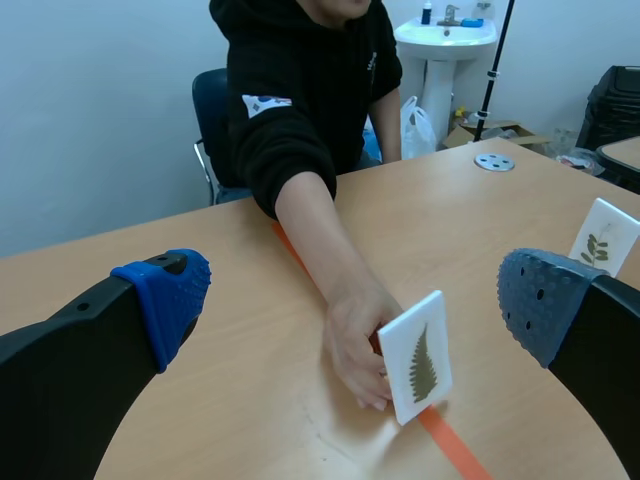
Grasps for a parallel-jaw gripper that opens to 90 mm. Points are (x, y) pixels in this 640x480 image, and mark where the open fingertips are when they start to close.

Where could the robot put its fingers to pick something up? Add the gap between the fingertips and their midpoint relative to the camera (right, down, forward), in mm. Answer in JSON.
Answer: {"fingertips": [[388, 313], [450, 358]], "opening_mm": 61, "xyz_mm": [75, 69, 311]}

